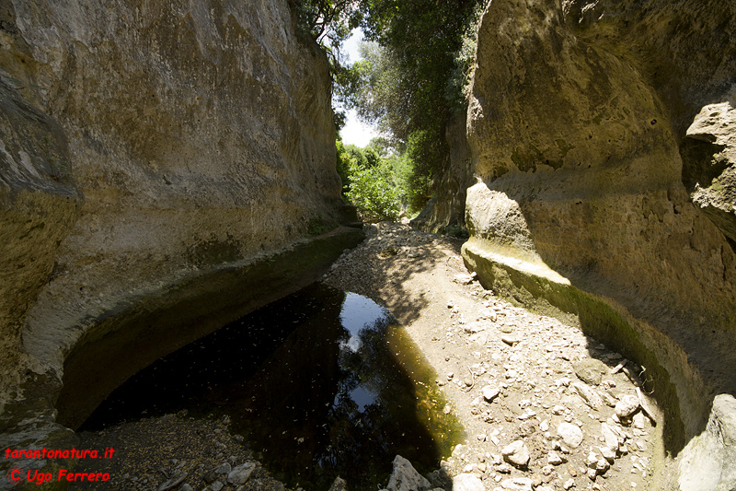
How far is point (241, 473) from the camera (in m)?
2.756
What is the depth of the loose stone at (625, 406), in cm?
276.6
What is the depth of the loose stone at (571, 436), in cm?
273.2
